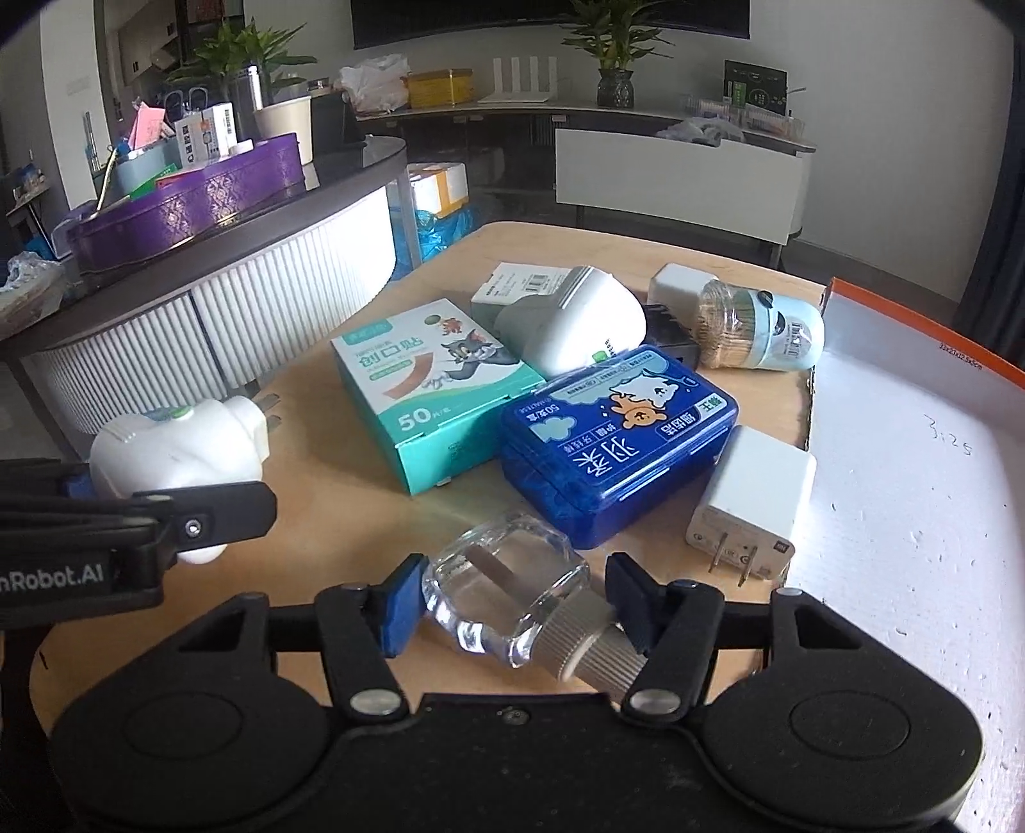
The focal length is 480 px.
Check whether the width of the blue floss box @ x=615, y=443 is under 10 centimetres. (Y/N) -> Y.
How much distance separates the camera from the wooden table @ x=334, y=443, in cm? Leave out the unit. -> 21.5
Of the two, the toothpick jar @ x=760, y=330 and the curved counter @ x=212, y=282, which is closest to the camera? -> toothpick jar
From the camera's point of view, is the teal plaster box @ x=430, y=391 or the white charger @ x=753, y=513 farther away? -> teal plaster box
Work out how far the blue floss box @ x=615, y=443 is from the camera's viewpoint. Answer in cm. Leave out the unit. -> 15.9
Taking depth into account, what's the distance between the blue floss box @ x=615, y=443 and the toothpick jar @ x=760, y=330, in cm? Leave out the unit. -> 11.6
